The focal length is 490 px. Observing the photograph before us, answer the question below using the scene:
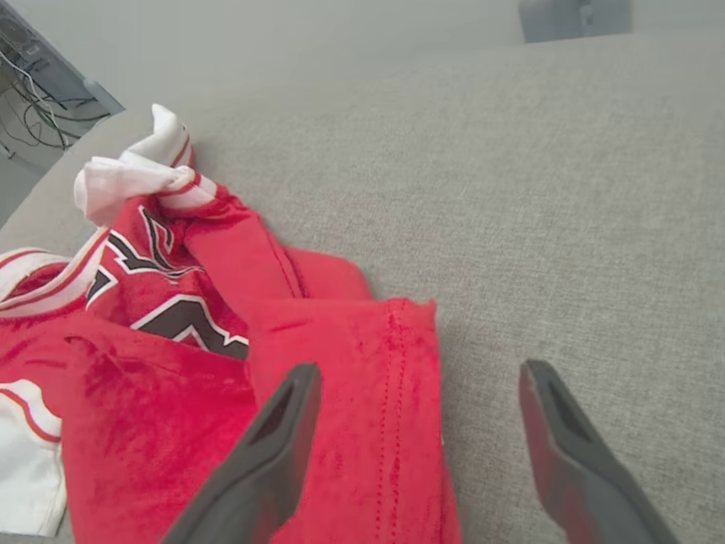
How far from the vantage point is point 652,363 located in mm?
151

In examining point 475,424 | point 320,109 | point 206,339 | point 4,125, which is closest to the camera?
point 475,424

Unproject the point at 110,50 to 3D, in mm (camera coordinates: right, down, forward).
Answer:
(-464, -407, 1006)

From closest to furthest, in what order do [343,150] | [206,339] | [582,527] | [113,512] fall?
[582,527]
[113,512]
[206,339]
[343,150]

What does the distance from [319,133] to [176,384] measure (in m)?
0.20

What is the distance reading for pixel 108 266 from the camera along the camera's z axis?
23.7cm

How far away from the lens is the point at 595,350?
0.16 m

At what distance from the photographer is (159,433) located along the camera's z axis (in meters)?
0.20

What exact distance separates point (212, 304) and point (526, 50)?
0.23 m

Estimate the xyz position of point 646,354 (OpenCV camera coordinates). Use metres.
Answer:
(0.095, 0.027, 0.154)

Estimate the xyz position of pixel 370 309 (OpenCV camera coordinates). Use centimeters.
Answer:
(0.3, 1.3, 16.7)

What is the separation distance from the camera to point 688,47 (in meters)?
0.24

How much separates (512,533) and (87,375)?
0.17 meters

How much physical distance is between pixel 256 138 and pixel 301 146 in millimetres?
52

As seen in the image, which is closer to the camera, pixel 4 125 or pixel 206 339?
pixel 206 339

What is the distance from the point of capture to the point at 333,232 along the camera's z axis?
0.26 meters

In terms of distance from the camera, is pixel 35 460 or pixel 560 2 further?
pixel 560 2

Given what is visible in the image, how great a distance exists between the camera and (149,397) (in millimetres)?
208

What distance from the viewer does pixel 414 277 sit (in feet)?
0.72

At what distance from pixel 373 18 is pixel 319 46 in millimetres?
111

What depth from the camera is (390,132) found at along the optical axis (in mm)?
301

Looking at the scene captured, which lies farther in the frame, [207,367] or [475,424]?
[207,367]

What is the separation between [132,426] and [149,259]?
0.273ft
